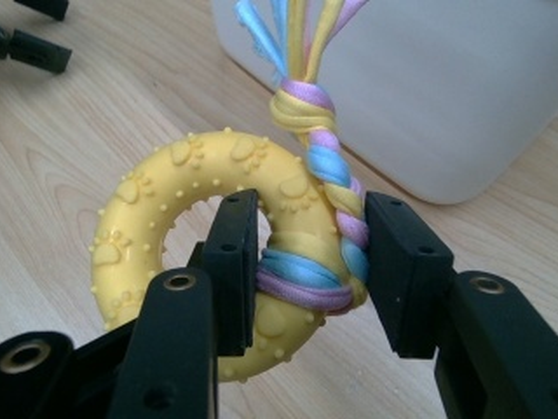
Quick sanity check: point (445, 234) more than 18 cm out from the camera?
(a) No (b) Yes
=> (b) Yes
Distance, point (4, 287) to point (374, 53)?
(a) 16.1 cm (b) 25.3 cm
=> (b) 25.3 cm
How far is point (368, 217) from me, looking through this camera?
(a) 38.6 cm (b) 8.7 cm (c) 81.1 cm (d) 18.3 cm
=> (b) 8.7 cm
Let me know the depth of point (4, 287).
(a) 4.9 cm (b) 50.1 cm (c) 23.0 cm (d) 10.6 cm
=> (c) 23.0 cm
